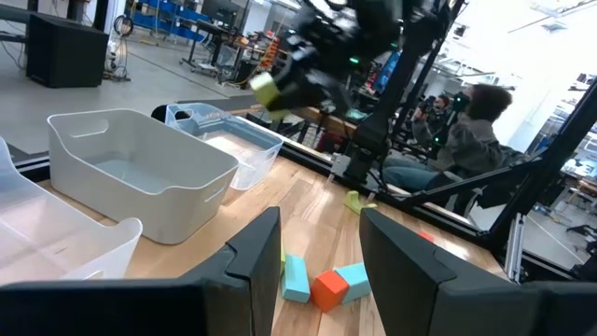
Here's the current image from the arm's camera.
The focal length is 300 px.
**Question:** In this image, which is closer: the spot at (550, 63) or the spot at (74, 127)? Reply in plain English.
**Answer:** Of the two, the spot at (550, 63) and the spot at (74, 127), the one nearest the camera is the spot at (74, 127).

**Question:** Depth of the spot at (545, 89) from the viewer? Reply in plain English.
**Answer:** From where the picture was taken, the spot at (545, 89) is about 394.7 centimetres away.

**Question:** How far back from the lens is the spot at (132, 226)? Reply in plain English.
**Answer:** Measured from the camera, the spot at (132, 226) is 23.2 centimetres away.

